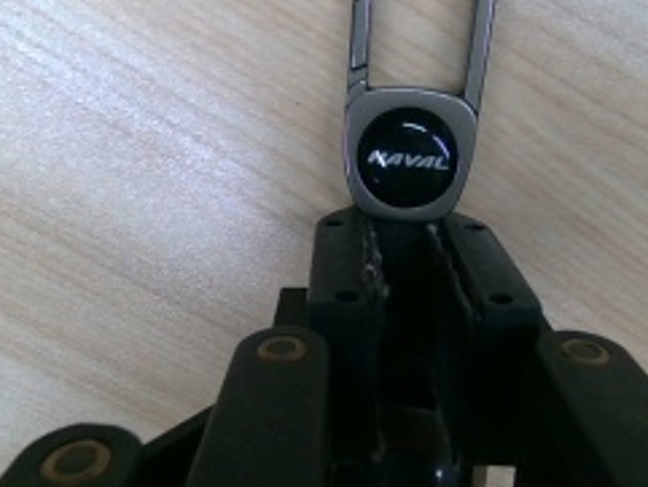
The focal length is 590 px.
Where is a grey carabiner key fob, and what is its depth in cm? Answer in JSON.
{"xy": [410, 125], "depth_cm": 7.9}
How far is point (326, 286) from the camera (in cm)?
7.5
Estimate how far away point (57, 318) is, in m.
0.112
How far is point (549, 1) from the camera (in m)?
0.092
